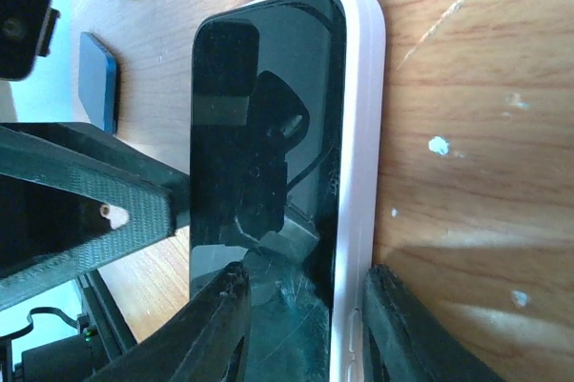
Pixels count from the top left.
### how far till the fingertips are even with the phone at (x=289, y=63)
~2.9 centimeters

### Is the gripper pointing at the phone at (x=289, y=63) tightly enough, meaning within 2 centimeters?
no

